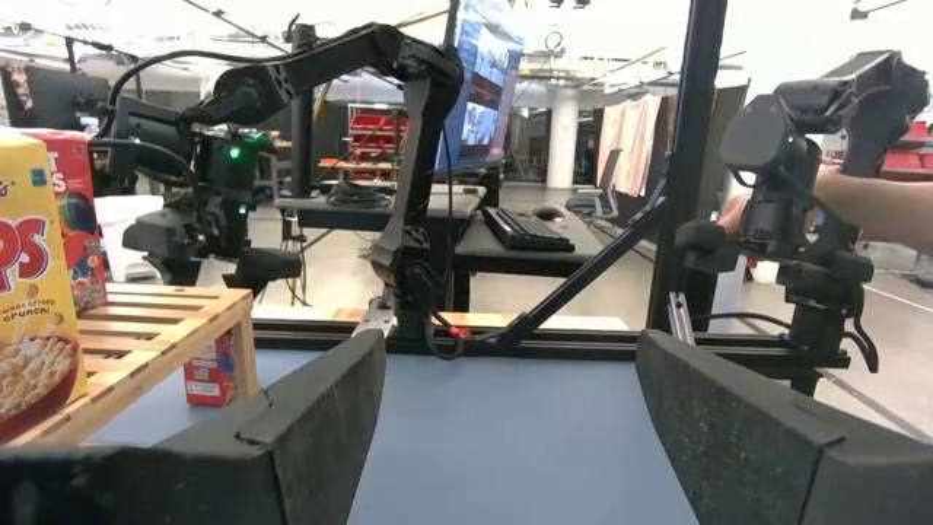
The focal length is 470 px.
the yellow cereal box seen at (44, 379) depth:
20.8 centimetres
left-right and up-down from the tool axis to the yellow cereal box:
20.0 centimetres left, 6.3 centimetres down
